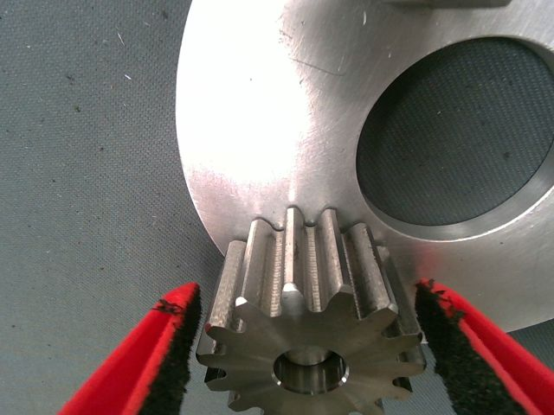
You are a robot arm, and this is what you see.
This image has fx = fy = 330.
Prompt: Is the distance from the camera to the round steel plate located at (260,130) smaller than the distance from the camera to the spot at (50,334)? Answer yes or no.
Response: yes

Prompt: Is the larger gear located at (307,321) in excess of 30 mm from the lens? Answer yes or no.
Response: yes

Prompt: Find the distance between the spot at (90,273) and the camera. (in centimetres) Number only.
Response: 11.3

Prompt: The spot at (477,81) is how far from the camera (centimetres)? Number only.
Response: 7.6

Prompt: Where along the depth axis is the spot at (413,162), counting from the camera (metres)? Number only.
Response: 0.086

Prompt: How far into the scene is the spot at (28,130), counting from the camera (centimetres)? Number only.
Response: 8.8

